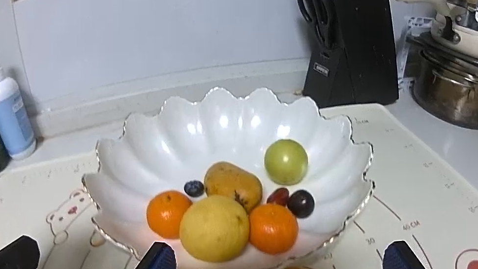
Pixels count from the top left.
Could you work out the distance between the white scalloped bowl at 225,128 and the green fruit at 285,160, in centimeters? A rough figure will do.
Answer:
approx. 11 centimeters
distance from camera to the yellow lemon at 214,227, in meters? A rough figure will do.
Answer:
approx. 0.22 meters
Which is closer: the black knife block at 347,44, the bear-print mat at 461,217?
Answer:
the bear-print mat
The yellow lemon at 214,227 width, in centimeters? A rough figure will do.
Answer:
approx. 6 centimeters
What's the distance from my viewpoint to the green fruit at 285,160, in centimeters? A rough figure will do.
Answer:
approx. 32 centimeters
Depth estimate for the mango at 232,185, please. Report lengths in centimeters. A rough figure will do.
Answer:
approx. 28 centimeters
